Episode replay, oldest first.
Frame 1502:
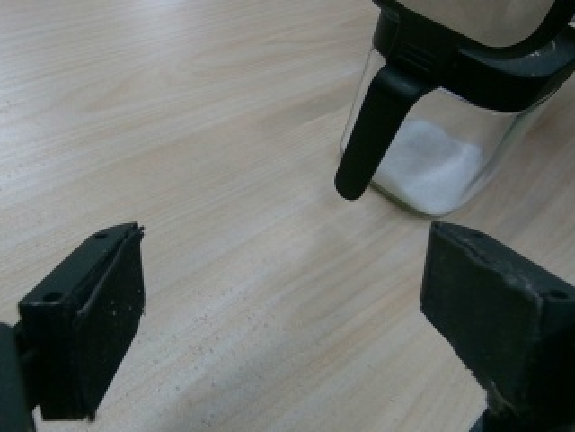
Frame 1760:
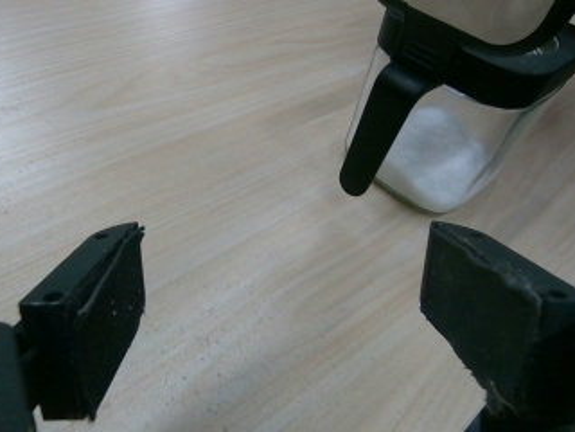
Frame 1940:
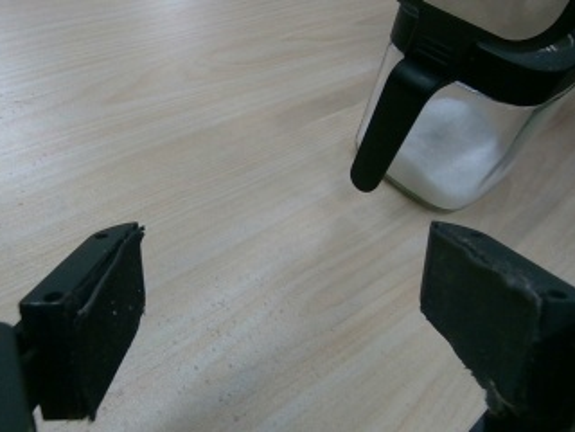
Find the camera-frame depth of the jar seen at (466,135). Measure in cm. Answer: Seen from the camera, the jar seen at (466,135) lies at a depth of 18.2cm.
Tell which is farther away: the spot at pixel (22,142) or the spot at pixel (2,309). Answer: Of the pair the spot at pixel (22,142) and the spot at pixel (2,309), the one farther out is the spot at pixel (22,142).
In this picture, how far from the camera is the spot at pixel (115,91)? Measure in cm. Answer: The spot at pixel (115,91) lies at roughly 24.2cm from the camera.
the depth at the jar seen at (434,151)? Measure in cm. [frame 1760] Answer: The jar seen at (434,151) has a depth from the camera of 18.8cm.
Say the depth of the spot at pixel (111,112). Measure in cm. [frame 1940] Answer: The spot at pixel (111,112) appears at a camera distance of 22.8cm.
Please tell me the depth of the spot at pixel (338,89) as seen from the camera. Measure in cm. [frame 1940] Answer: The distance between the lens and the spot at pixel (338,89) is 28.5cm.
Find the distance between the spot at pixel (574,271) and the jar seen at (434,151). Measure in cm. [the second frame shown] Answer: From the spot at pixel (574,271) to the jar seen at (434,151) it is 9.3cm.
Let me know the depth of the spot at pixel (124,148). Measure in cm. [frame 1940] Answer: The spot at pixel (124,148) appears at a camera distance of 20.9cm.
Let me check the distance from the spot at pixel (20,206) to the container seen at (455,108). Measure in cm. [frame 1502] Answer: The spot at pixel (20,206) and the container seen at (455,108) sit about 19.9cm from each other.
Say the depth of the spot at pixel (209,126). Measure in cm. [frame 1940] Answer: The camera sees the spot at pixel (209,126) at a depth of 23.3cm.
